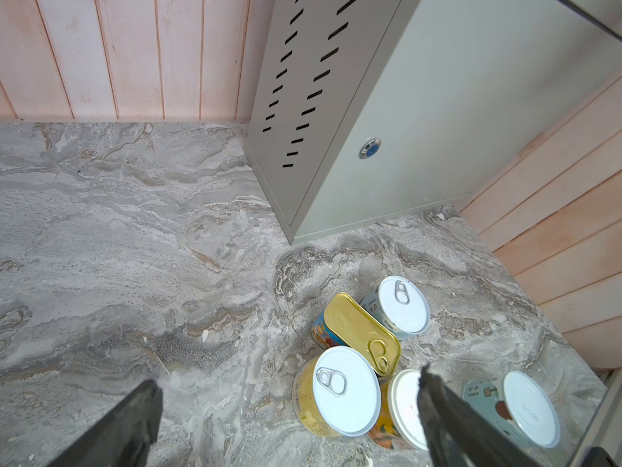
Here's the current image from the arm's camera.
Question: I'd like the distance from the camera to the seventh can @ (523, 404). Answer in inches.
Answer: approximately 13.3 inches

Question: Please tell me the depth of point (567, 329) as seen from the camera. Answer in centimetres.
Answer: approximately 60.7 centimetres

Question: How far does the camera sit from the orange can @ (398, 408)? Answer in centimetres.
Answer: approximately 25.9 centimetres

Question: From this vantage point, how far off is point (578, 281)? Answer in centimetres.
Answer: approximately 58.4 centimetres

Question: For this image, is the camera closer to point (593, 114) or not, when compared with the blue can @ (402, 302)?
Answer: no

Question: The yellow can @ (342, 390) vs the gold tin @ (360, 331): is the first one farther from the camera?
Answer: no

